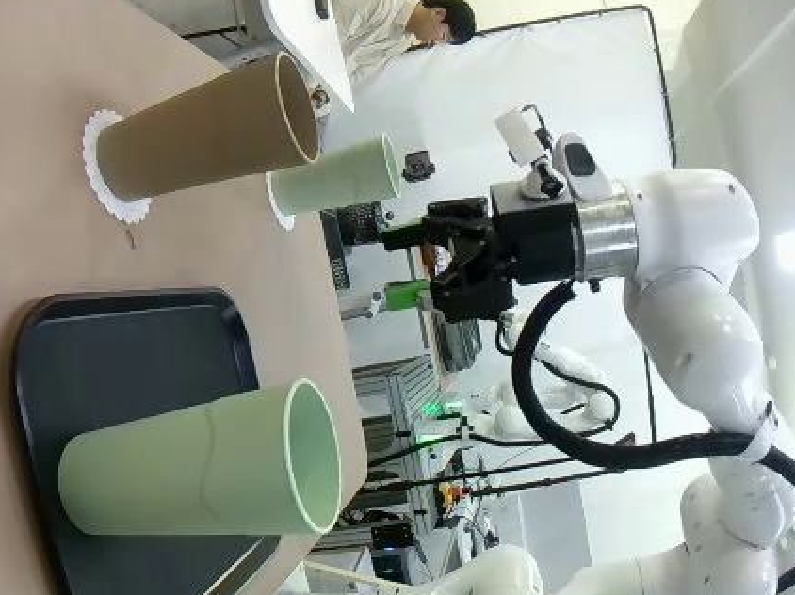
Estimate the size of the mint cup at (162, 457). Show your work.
Physical size ≈ 17.1 cm
Edges: (61, 457), (340, 457)
Apparent size = 340 − 61 = 279 px
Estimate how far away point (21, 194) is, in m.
0.389
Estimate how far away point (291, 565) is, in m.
0.723
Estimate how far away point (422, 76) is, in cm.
302.7
